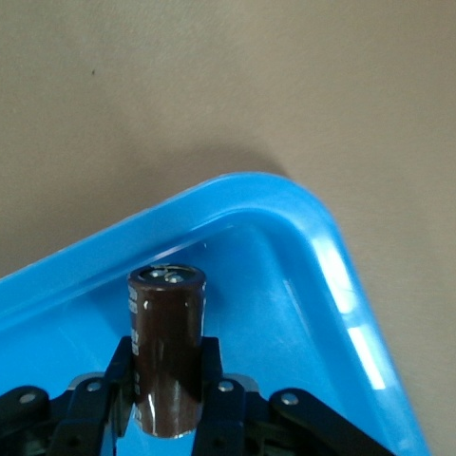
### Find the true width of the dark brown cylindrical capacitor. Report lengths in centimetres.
2.5 centimeters.

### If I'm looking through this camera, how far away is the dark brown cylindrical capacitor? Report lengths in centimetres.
13.2 centimeters.

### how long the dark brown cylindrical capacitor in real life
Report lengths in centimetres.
6.6 centimeters.

